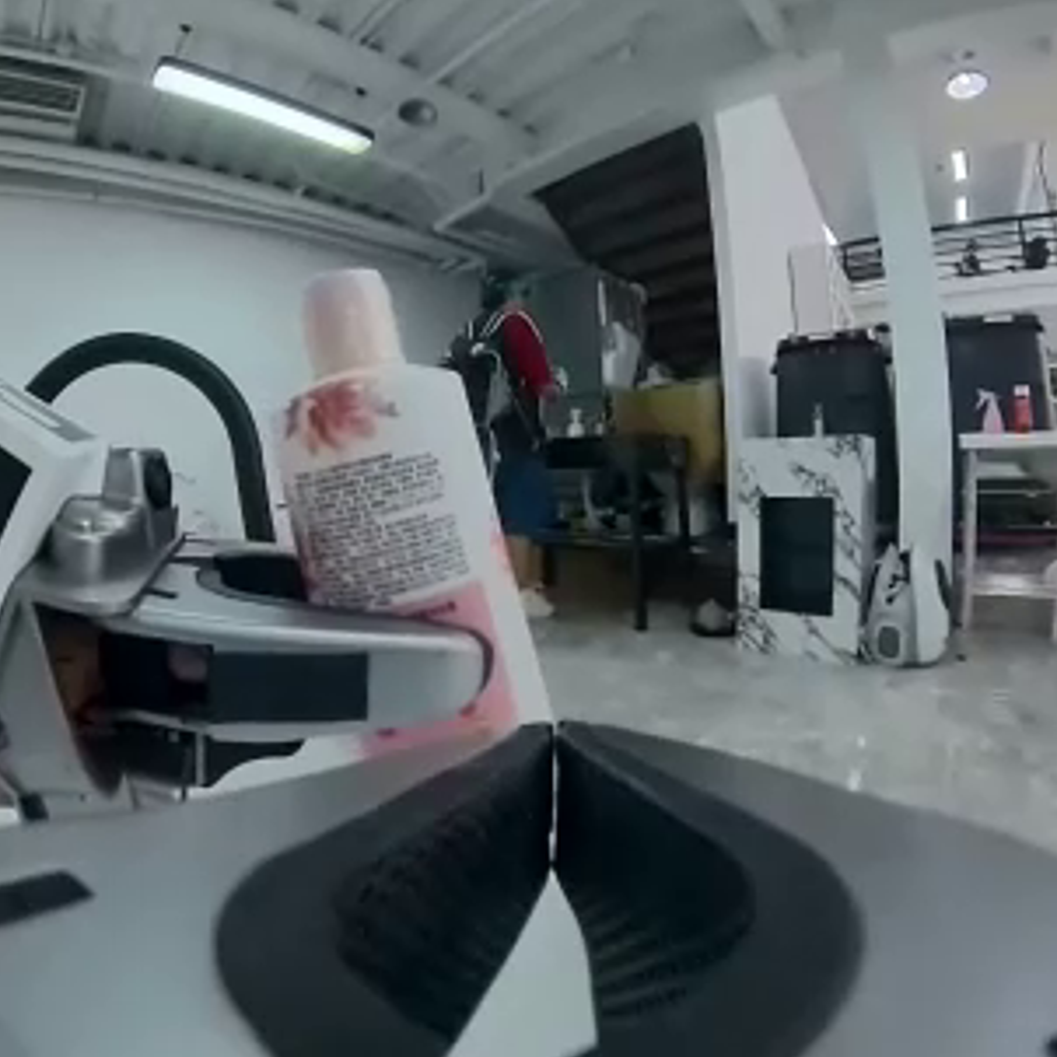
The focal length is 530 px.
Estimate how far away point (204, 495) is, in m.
3.25
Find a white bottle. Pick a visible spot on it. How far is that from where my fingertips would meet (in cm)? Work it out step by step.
Where the fingertips would meet: pixel (522, 718), depth: about 10.7 cm
White bottle: pixel (386, 484), depth: about 15.2 cm
Ahead = object depth - fingertip depth = 15.2 - 10.7 = 4.5 cm
Right of the fingertips: about -4.3 cm
Down from the fingertips: about -4.9 cm
Straight-line distance = sqrt(ahead^2 + right^2 + down^2) = sqrt(4.5^2 + (-4.3)^2 + (-4.9)^2) = 7.9 cm
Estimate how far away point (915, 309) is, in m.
1.90
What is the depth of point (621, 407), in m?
2.95
